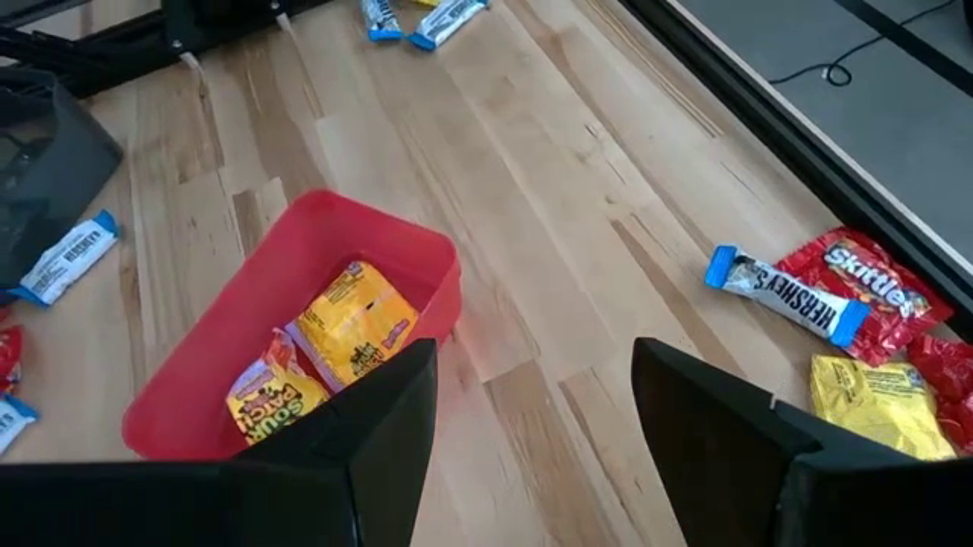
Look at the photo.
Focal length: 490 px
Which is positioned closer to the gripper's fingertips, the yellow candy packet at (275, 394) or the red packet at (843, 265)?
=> yellow candy packet
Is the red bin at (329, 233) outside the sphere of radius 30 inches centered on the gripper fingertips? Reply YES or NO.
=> NO.
